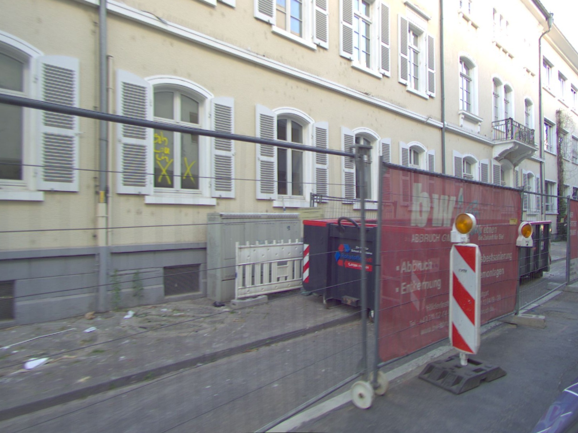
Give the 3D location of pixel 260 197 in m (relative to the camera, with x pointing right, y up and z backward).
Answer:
(-0.62, 0.40, -7.89)

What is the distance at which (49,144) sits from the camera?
5372 millimetres

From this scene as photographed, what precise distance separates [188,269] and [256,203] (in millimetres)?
2001

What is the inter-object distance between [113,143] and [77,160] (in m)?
0.62

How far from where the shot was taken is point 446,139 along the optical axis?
1355 cm

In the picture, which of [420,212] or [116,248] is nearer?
[420,212]

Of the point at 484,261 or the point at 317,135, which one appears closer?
the point at 484,261

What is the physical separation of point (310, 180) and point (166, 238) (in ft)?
12.9

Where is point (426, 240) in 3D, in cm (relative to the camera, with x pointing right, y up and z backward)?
(142, -24, -372)

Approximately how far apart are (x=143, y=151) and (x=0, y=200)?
7.01 feet

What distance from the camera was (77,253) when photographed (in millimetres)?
5539

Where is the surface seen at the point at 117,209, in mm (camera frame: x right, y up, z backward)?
(-2868, 116, -6007)

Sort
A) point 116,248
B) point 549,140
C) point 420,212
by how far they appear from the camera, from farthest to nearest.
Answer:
point 549,140 > point 116,248 > point 420,212

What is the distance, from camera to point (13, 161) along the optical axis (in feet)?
17.2

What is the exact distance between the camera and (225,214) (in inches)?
258

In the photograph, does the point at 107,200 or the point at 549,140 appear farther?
the point at 549,140

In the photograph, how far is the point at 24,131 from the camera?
528 centimetres

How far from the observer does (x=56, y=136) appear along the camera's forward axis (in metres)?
5.41

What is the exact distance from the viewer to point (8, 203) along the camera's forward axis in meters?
5.08

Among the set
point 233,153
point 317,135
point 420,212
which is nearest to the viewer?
point 420,212

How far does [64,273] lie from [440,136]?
1247 centimetres

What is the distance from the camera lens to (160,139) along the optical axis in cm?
668

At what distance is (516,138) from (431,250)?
15.3m
